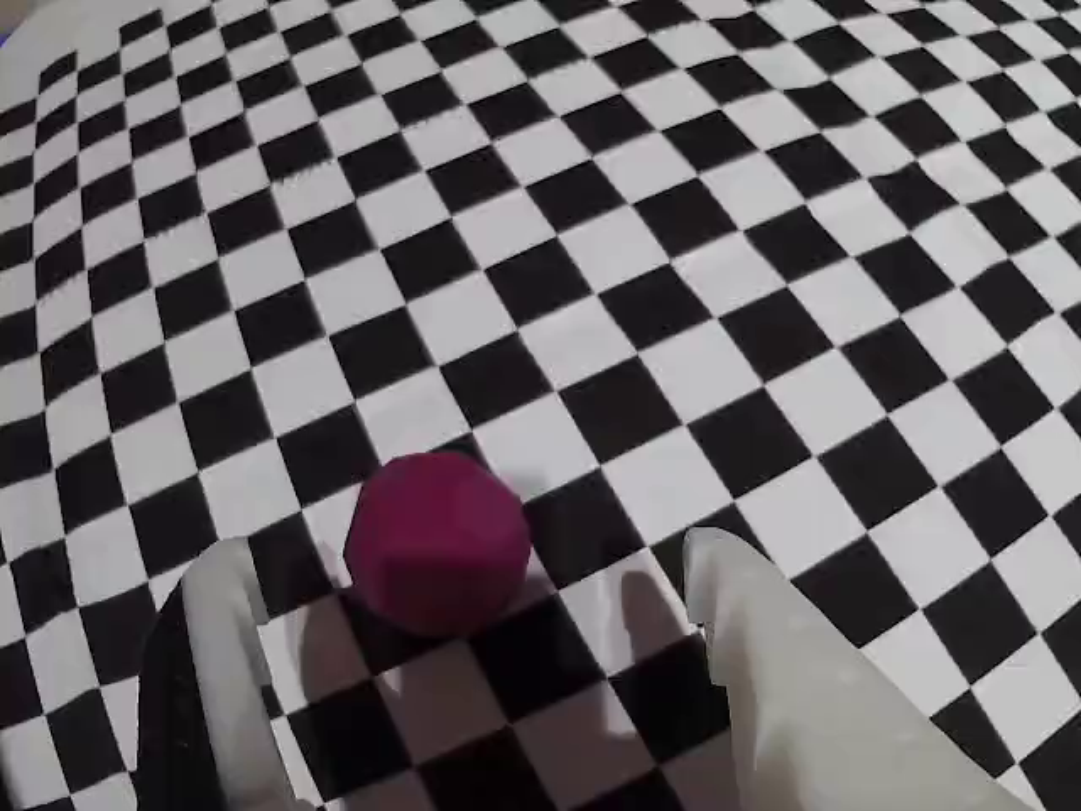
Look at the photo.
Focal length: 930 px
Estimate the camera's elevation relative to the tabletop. It's 0.172 m up.
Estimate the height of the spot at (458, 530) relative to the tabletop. Its height is 0.028 m.
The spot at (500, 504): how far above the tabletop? Its height is 0.025 m.
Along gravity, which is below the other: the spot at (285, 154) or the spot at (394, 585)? The spot at (285, 154) is lower.
